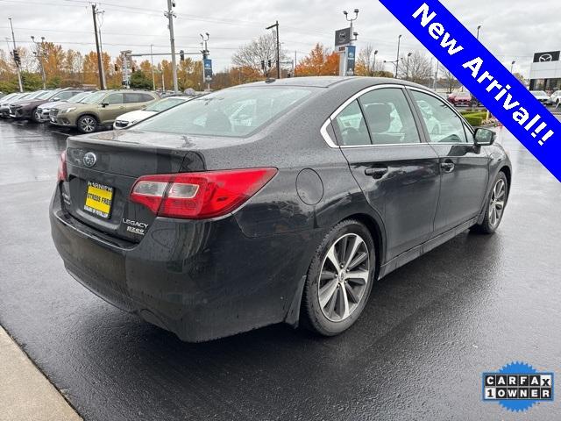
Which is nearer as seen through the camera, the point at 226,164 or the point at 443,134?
the point at 226,164

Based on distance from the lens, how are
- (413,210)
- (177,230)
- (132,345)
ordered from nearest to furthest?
(177,230)
(132,345)
(413,210)

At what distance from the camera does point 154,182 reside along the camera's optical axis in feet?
7.68

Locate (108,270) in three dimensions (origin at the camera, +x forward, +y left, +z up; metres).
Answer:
(2.55, 0.96, -0.33)

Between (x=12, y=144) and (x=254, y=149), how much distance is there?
14.9 m

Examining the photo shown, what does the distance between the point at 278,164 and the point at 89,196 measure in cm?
117

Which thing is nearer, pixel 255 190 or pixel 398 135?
pixel 255 190

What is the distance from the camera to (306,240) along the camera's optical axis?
262 cm

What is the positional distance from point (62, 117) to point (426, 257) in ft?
56.8

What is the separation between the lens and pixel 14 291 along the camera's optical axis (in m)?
3.78

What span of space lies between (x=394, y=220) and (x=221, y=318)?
1550 millimetres

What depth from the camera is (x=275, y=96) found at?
3258mm

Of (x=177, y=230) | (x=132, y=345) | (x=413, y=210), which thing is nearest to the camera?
(x=177, y=230)

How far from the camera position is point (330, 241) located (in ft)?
9.20

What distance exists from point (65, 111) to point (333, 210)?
710 inches

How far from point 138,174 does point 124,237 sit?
35cm

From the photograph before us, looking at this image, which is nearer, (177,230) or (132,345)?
(177,230)

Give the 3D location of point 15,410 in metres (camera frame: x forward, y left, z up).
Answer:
(2.37, 1.37, -1.03)

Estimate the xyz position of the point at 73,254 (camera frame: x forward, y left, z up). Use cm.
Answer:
(288, 130, -28)

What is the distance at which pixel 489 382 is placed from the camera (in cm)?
263

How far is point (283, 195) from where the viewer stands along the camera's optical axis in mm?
2494

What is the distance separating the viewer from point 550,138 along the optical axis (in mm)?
4441

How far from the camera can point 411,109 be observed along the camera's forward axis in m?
3.77
